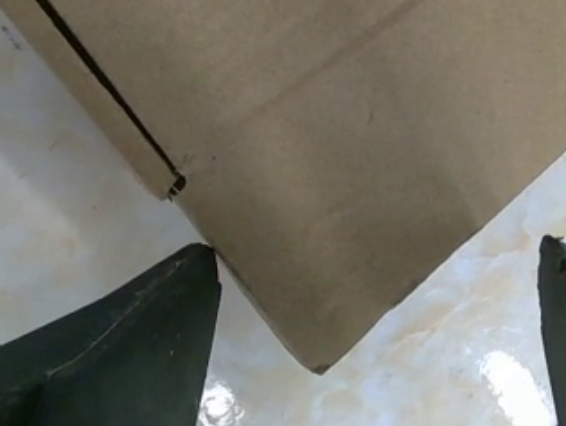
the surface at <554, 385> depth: 13 cm
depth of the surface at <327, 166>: 14 cm
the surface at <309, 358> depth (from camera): 15 cm
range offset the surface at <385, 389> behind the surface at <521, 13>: 6 cm
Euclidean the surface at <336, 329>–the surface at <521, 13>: 8 cm
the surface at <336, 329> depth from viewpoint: 15 cm
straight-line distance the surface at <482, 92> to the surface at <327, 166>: 4 cm
